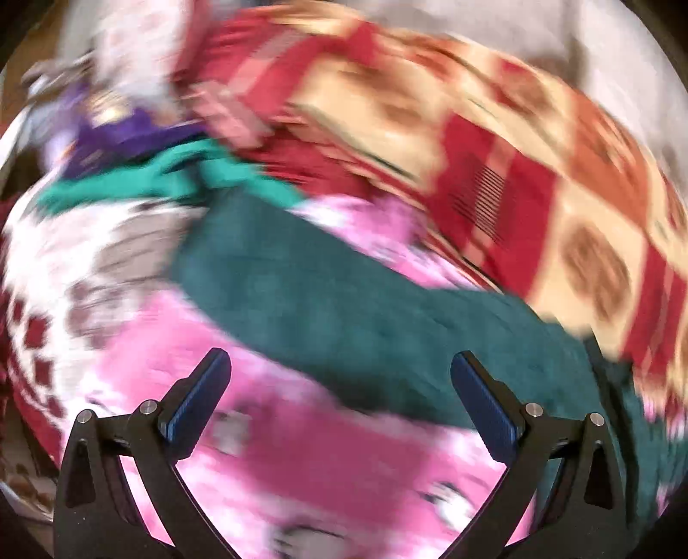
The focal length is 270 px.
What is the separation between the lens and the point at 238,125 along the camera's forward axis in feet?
0.795

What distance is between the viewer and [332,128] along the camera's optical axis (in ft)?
0.865

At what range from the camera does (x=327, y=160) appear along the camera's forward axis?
0.926 feet

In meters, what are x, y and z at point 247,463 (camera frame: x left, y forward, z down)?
(0.064, 0.142, 0.124)

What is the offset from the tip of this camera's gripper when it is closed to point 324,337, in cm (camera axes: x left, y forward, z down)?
(1.3, 6.8, 0.7)

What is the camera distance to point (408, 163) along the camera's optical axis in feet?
0.944

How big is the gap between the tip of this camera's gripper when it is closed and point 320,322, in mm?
73

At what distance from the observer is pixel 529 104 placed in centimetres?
32.9

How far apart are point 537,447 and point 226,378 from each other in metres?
0.117

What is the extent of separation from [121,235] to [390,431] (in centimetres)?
27.6

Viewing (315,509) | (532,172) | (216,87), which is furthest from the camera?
(532,172)

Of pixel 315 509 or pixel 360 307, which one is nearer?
pixel 315 509

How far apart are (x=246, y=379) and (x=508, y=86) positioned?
633mm

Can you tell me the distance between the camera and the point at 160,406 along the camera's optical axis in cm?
6.3

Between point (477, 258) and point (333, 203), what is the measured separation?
243 mm

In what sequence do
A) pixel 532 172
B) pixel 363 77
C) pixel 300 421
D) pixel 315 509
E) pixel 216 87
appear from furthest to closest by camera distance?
pixel 532 172 → pixel 363 77 → pixel 216 87 → pixel 300 421 → pixel 315 509

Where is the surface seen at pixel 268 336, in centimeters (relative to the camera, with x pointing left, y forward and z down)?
(5.1, 18.1, 3.8)

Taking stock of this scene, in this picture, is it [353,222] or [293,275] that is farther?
[353,222]

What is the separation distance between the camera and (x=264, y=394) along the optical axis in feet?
0.634

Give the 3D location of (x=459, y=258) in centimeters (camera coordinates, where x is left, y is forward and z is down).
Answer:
(-18.1, 37.8, -3.6)

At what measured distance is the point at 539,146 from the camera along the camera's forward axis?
1.130 ft

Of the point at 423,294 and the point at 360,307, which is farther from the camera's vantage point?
the point at 423,294

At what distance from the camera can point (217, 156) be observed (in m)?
0.249

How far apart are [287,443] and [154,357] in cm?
11.1

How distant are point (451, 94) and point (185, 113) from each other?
1.428 ft

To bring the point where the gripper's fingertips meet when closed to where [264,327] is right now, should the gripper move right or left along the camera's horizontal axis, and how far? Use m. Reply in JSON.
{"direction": "left", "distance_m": 0.054}

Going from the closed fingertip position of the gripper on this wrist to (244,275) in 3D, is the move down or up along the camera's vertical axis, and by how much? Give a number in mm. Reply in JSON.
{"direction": "up", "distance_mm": 39}
